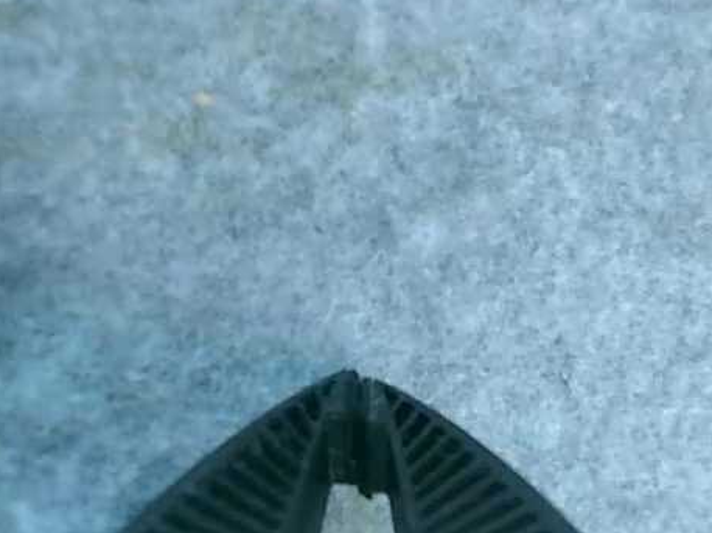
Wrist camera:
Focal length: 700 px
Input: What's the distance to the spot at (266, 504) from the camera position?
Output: The distance between the lens and the spot at (266, 504) is 95 mm.
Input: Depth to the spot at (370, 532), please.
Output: The distance between the camera and the spot at (370, 532) comes out to 126 mm.
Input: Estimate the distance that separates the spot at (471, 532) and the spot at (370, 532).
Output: From the spot at (471, 532) to the spot at (370, 532) it is 43 mm.
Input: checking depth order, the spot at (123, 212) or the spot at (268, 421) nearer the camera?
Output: Of the spot at (123, 212) and the spot at (268, 421), the lower depth value goes to the spot at (268, 421).
